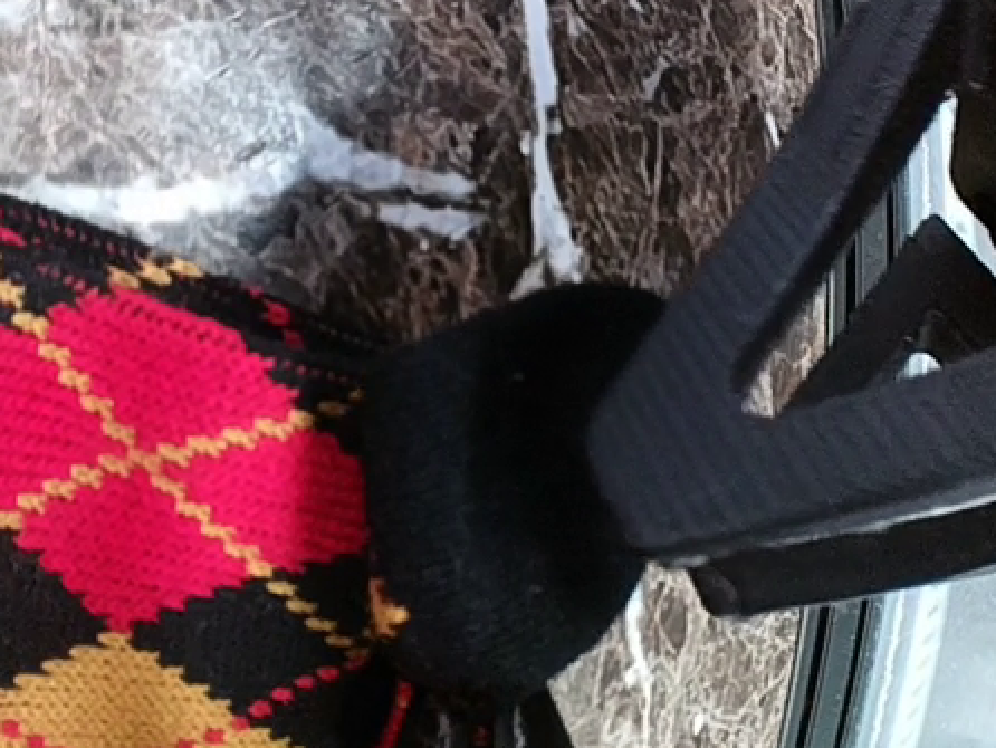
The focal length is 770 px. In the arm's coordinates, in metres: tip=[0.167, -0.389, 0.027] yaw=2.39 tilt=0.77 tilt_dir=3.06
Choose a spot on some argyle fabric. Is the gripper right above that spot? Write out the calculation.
Argyle fabric: pixel (68, 525)
Going straight down, the gripper lands at: (418, 657)
Offset right in the picture ≈ -0.047 m
Offset up in the picture ≈ 0.030 m
Picture right, in the arm's axes = (cos(yaw), sin(yaw)) = (cos(2.39), sin(2.39)) = (-0.731, 0.683)
Picture up, in the arm's axes = (-sin(yaw), cos(yaw)) = (-0.683, -0.731)
Move = offset right · picture right + offset up · picture up = -0.047 · (-0.731, 0.683) + 0.030 · (-0.683, -0.731) = (0.014, -0.054) m
Goal = tip + move = (0.167, -0.389) + (0.014, -0.054) = (0.181, -0.443) m
Length of the move = √(0.014² + (-0.054)²) = 0.056 m
Lined up (within 0.02 m)? 0.056 ≥ 0.02, so no
